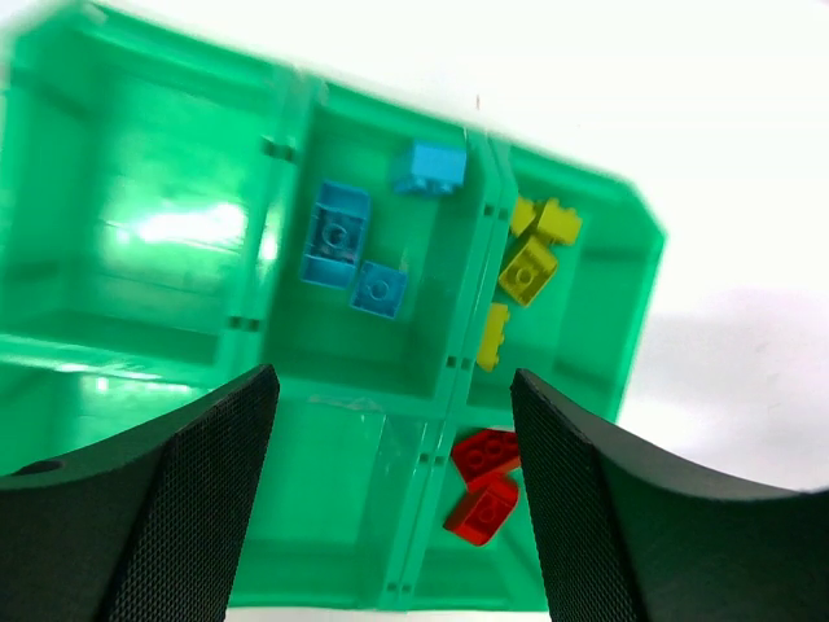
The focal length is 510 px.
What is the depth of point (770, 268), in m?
0.448
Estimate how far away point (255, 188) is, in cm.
25.2
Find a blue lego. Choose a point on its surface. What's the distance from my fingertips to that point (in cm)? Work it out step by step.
Where the fingertips would meet: pixel (392, 374), depth: about 14.9 cm
Blue lego: pixel (334, 240), depth: about 30.6 cm
Forward = object depth - fingertip depth = 30.6 - 14.9 = 15.7 cm
Right of the fingertips: about -4.1 cm
Down from the fingertips: about -6.2 cm
Total distance = sqrt(forward^2 + right^2 + down^2) = sqrt(15.7^2 + (-4.1)^2 + (-6.2)^2) = 17.4 cm
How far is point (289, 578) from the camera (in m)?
0.351
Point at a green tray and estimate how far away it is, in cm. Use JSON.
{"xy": [165, 156], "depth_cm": 30.9}
